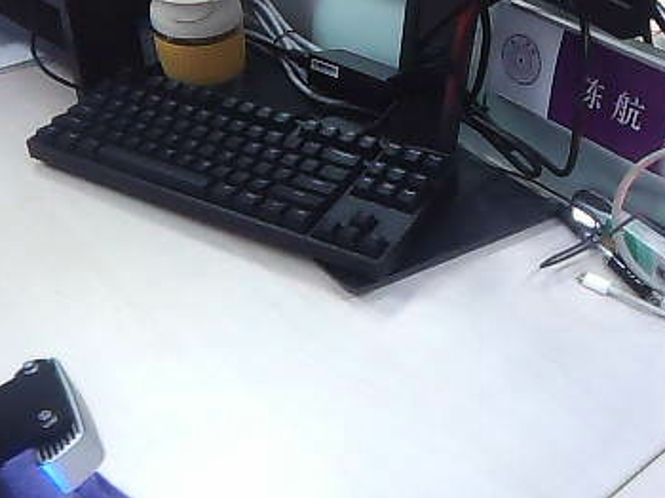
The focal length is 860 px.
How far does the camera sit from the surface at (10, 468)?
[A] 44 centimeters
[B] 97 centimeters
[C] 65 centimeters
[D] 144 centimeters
A

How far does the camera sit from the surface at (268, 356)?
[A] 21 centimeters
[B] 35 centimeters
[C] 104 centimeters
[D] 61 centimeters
D

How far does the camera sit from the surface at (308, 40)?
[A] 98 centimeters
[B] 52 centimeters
A

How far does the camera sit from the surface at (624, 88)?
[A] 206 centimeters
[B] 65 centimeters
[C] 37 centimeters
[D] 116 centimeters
B

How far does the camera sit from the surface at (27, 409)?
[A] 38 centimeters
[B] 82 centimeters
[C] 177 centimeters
A

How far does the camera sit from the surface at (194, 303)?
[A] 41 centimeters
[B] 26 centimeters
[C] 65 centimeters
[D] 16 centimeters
C

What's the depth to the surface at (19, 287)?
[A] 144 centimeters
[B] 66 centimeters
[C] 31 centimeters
B

